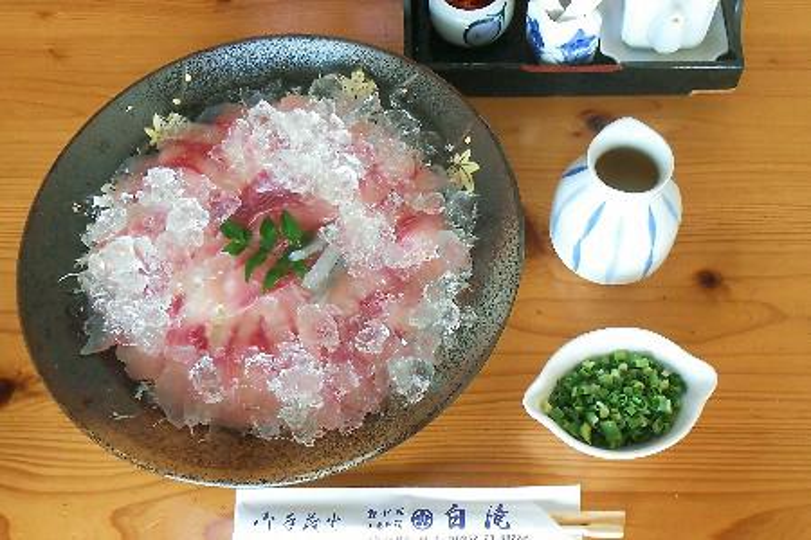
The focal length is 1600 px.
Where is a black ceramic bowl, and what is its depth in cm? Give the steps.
Pixel: (119, 141)
Opposite edges: (33, 357), (501, 152)
Apparent size = sqrt((501 - 33)^2 + (357 - 152)^2) = 511 px
True size ≈ 28.1 cm
Distance from the camera = focal length * true size / apparent size = 1600 * 28.1 / 511 = 88.0 cm
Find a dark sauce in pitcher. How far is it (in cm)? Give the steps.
Pixel: (628, 170)
Opposite edges: (597, 162), (660, 175)
Apparent size = sqrt((660 - 597)^2 + (175 - 162)^2) = 64 px
True size ≈ 3.5 cm
Distance from the camera = focal length * true size / apparent size = 1600 * 3.5 / 64 = 87.5 cm
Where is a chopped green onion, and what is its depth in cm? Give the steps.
Pixel: (617, 400)
Opposite edges: (541, 407), (685, 389)
Apparent size = sqrt((685 - 541)^2 + (407 - 389)^2) = 145 px
True size ≈ 7.9 cm
Distance from the camera = focal length * true size / apparent size = 1600 * 7.9 / 145 = 87.2 cm
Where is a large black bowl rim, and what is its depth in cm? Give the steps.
Pixel: (334, 467)
Opposite edges: (82, 427), (482, 117)
Apparent size = sqrt((482 - 82)^2 + (427 - 117)^2) = 506 px
True size ≈ 26.4 cm
Distance from the camera = focal length * true size / apparent size = 1600 * 26.4 / 506 = 83.5 cm
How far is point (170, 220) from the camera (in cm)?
88.5
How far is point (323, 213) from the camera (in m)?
0.90
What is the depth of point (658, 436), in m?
0.86
